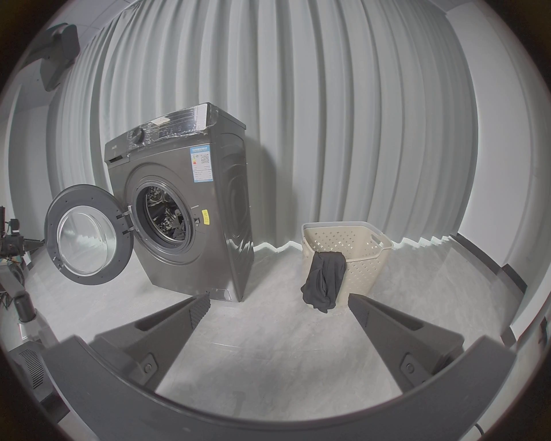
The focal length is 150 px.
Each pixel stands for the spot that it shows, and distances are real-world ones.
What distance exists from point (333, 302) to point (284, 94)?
1.097 meters

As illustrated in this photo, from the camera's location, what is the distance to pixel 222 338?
0.514 metres

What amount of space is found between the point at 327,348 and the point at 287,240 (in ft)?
2.580

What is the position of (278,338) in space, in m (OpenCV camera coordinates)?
(0.008, 0.502, 0.528)

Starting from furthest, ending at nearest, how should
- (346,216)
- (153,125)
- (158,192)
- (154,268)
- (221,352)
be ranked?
(346,216) > (158,192) > (154,268) > (221,352) > (153,125)

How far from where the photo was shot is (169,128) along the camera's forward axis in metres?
0.359

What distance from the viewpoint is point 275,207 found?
3.228 feet

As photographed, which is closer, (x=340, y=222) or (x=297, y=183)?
(x=340, y=222)

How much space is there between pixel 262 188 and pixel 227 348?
921 millimetres

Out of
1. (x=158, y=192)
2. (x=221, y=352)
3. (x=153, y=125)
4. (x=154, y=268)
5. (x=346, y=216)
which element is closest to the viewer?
(x=153, y=125)

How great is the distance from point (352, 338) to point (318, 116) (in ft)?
3.741

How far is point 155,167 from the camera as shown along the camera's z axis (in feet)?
1.403

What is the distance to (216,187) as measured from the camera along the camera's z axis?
0.446 metres

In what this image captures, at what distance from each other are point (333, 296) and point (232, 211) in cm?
51.2

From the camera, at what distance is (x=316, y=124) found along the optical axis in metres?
0.767

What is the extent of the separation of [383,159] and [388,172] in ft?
0.310

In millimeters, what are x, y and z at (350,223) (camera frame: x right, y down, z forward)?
(391, 21, 735)

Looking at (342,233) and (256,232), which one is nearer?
(342,233)

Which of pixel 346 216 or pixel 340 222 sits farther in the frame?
pixel 346 216

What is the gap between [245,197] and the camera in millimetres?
783

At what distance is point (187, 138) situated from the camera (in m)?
0.376

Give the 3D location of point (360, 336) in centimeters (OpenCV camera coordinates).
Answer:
(36.8, 51.1, 49.2)

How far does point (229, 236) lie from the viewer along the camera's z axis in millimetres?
552
